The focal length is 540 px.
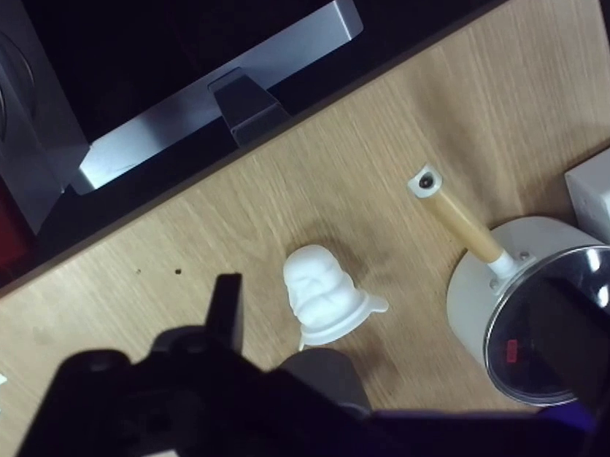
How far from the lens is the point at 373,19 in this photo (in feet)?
4.02

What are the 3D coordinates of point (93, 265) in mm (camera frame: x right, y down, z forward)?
(-187, 33, 468)

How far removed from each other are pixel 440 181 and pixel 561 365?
0.27 meters

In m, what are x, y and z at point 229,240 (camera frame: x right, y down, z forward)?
(-0.068, 0.011, 0.481)

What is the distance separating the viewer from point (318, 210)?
1.597 ft

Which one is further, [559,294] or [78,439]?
[559,294]

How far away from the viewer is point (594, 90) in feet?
1.66

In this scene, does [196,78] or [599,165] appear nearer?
[599,165]

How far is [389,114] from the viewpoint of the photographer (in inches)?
18.37

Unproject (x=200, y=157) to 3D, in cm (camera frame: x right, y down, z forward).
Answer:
(-24.5, -16.7, 124.8)

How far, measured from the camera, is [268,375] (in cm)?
9.7

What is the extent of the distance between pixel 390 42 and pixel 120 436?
1267mm

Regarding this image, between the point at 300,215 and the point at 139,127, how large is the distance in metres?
0.83

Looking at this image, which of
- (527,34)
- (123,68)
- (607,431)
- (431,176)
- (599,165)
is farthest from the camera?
(123,68)

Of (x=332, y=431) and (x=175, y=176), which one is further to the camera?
(x=175, y=176)

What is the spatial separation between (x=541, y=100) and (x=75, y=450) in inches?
19.99

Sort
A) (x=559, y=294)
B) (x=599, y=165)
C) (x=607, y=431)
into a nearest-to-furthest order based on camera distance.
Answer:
1. (x=607, y=431)
2. (x=559, y=294)
3. (x=599, y=165)

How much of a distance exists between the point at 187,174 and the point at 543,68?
0.91 m

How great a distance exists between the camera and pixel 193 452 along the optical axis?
0.372 ft

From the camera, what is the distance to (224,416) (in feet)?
0.32

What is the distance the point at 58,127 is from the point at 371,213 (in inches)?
29.96

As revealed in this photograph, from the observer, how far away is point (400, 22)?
48.85 inches

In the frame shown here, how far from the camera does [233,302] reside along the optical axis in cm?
13.8
